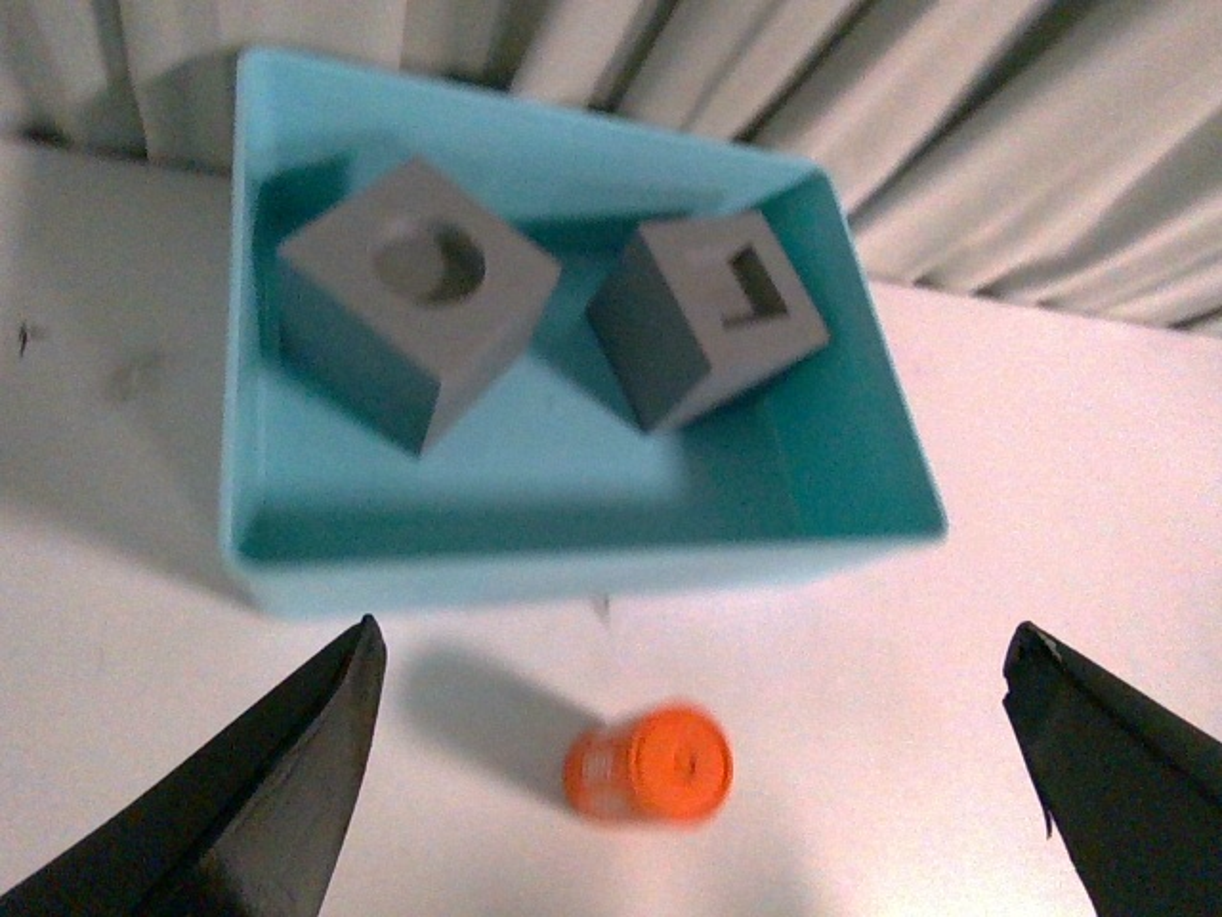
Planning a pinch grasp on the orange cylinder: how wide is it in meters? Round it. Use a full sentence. The width across the orange cylinder works out to 0.04 m.
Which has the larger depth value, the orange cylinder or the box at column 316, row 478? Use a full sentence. Measured from the camera, the farther of the orange cylinder and the box at column 316, row 478 is the box.
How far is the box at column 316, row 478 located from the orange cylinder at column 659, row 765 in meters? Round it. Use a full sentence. The real-world distance between the box at column 316, row 478 and the orange cylinder at column 659, row 765 is approximately 0.20 m.
